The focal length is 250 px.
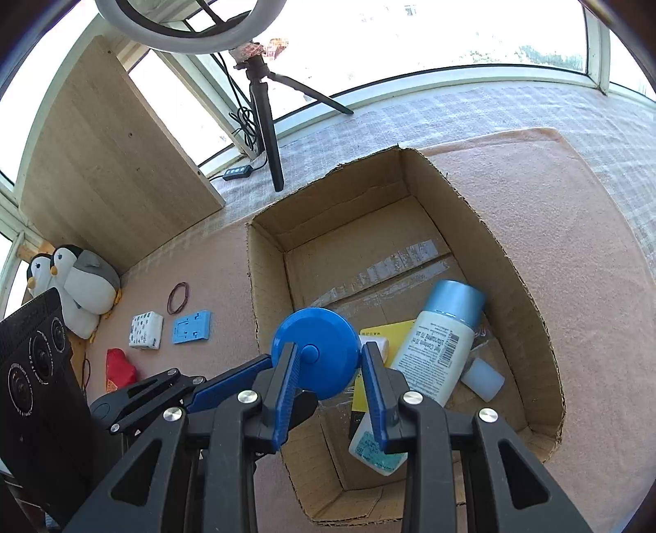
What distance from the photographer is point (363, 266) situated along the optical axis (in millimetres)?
231

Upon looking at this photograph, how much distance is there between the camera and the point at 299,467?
0.433 feet

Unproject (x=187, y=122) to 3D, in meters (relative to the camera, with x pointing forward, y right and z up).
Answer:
(0.366, -0.280, 0.320)

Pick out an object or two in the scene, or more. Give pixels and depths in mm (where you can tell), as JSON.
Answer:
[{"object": "blue card", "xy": [192, 326], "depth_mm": 288}, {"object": "pale checked cloth", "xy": [471, 110], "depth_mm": 273}, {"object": "small black controller", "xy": [237, 172], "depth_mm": 398}, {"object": "upright wooden board", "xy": [107, 172]}, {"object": "white patterned packet", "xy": [144, 330], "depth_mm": 300}, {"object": "pinkish-brown mat", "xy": [553, 245]}]

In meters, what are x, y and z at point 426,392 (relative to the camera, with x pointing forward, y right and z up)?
(0.140, 0.061, -0.067)

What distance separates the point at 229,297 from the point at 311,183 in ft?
0.544

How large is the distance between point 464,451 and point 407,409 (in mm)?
27

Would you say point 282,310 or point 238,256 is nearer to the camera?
point 282,310

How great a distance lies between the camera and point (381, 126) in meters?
0.321

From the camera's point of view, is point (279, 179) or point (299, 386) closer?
point (299, 386)

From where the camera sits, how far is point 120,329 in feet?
1.298

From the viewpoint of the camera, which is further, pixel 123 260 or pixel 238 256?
pixel 123 260

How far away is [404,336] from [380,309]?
0.105 ft

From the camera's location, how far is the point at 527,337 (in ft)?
0.393

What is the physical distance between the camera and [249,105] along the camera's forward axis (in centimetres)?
30.6

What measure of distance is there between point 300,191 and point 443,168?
0.165 m

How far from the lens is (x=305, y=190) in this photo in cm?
21.9

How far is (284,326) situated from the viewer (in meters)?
0.135
